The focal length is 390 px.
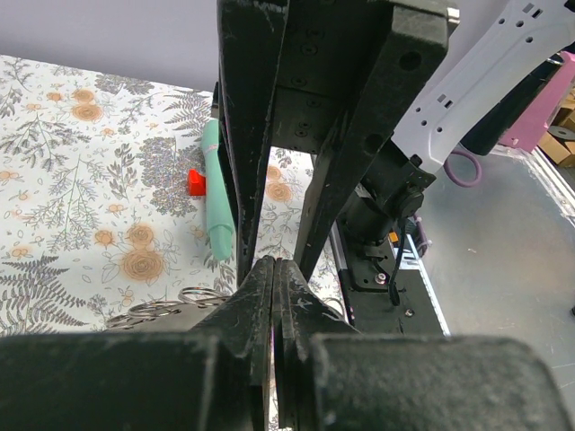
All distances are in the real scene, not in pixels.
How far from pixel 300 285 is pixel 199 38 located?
0.631 metres

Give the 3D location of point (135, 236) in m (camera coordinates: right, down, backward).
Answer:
(-0.176, 0.025, -0.443)

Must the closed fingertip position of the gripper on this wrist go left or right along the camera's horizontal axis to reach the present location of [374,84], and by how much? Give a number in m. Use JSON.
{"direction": "right", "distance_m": 0.033}

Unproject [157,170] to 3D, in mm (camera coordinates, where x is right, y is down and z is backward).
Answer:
(-176, -61, -522)

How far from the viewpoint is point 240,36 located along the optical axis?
11.9 cm

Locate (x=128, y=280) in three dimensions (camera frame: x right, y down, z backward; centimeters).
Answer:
(-16.8, 6.9, -40.6)

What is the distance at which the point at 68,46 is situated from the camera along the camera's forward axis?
615 mm

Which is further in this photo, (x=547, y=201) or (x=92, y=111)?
(x=547, y=201)

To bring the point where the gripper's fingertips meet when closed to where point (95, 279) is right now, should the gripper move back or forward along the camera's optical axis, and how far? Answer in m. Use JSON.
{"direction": "forward", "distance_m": 0.247}

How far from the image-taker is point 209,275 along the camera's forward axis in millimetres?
438

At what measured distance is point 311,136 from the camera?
192mm

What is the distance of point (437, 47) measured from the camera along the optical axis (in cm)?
11.9

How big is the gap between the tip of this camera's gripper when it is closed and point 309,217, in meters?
0.032

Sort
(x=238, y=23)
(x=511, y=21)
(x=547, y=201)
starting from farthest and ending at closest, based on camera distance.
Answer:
(x=547, y=201) > (x=511, y=21) > (x=238, y=23)

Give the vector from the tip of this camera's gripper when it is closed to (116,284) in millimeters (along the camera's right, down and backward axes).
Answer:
(-175, 52, -251)

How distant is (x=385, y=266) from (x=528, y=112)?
558 millimetres

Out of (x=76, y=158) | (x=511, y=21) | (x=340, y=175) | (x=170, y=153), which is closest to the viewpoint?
(x=340, y=175)

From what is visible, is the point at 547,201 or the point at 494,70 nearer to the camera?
the point at 494,70

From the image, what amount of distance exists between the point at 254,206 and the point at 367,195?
355 mm

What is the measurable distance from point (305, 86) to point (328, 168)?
1.40 inches

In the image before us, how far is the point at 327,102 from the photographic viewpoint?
16.6 cm

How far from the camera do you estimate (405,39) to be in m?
0.118

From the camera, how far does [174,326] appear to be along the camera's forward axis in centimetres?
37.6

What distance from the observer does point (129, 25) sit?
1.992ft

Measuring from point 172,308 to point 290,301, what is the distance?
32.9cm

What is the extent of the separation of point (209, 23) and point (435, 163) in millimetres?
432

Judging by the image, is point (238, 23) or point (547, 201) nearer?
point (238, 23)
